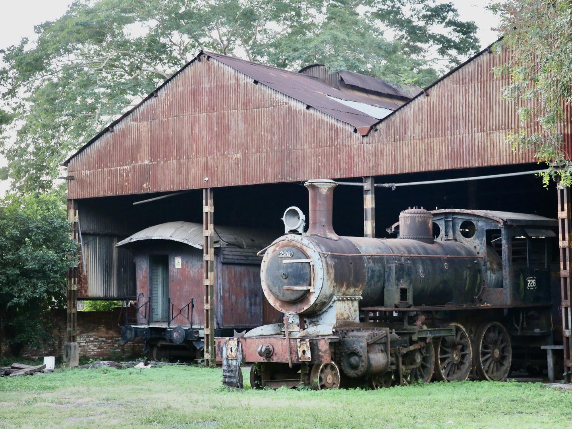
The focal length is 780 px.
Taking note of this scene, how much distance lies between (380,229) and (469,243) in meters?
9.29

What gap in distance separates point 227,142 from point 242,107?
3.22ft

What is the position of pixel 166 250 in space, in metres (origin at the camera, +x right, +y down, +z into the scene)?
(-3.45, 1.04, 22.46)

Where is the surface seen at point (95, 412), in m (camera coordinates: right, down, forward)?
(-2.68, 2.78, 10.91)

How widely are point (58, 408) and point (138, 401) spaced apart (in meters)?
1.21

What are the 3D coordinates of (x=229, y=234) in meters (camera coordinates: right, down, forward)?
(-1.63, 0.57, 22.36)

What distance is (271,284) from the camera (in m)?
13.2

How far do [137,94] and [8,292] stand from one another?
1466 centimetres

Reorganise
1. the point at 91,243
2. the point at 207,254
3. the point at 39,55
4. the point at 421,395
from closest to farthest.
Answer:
1. the point at 421,395
2. the point at 207,254
3. the point at 91,243
4. the point at 39,55

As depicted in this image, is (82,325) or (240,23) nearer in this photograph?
(82,325)

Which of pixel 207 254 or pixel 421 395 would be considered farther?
pixel 207 254

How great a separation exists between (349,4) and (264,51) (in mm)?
5566

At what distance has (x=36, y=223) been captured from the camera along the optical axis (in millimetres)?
21552

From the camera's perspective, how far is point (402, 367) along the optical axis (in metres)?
13.4

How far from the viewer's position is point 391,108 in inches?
1026

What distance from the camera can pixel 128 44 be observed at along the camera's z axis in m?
33.8

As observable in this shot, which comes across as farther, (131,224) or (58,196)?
(58,196)

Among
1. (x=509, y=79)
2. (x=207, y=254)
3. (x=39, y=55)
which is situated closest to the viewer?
(x=509, y=79)

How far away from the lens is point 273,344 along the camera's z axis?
12.6 meters

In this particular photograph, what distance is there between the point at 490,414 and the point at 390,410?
134 cm

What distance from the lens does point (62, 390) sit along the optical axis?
1427cm

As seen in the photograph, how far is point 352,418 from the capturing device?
373 inches

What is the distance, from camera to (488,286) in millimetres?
15422
